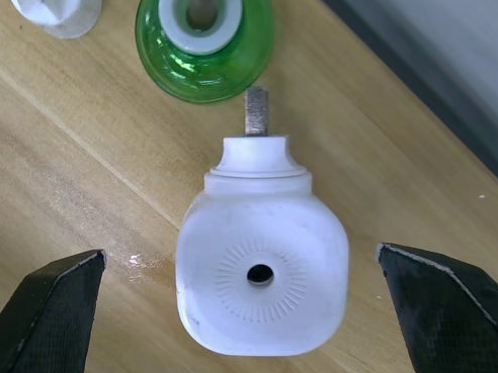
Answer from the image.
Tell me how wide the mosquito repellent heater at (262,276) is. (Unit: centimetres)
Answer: roughly 4.3 centimetres
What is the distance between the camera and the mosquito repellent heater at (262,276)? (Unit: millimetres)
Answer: The mosquito repellent heater at (262,276) sits about 111 millimetres away.
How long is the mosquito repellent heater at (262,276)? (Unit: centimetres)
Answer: My estimate is 7.9 centimetres.
